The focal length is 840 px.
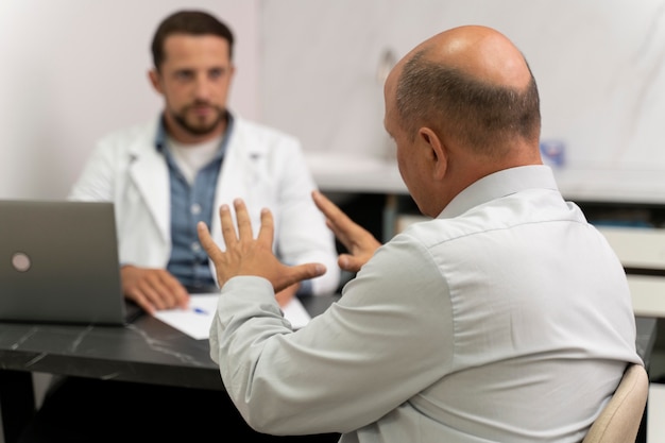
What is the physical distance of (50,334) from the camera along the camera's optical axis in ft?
5.37

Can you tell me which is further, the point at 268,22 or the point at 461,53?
the point at 268,22

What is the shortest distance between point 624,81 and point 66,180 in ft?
6.38

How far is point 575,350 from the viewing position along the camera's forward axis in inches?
41.8

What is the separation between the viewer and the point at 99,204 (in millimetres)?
1602

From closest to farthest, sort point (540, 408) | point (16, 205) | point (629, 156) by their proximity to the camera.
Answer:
point (540, 408) < point (16, 205) < point (629, 156)

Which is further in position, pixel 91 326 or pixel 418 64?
pixel 91 326

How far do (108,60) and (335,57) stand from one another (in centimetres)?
104

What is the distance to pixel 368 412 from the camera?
109 centimetres

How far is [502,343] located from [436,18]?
2.38 metres

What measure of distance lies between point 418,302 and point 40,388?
5.42 feet

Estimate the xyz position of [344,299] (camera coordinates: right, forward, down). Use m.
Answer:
(0.02, 1.10, 0.10)

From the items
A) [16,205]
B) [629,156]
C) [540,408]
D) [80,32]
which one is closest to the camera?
[540,408]

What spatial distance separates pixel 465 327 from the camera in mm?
1021

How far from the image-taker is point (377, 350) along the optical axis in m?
1.05

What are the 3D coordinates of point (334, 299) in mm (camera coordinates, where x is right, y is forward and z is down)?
(4, 1884, 173)

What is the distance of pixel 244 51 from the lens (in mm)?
3402

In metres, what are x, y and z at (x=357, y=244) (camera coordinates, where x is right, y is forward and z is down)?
(0.05, 1.58, 0.04)

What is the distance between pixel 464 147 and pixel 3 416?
3.57 ft

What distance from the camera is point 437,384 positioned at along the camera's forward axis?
1.06 m

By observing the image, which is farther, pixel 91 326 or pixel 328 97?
pixel 328 97

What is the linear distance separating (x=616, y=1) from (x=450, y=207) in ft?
7.08

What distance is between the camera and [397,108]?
115cm
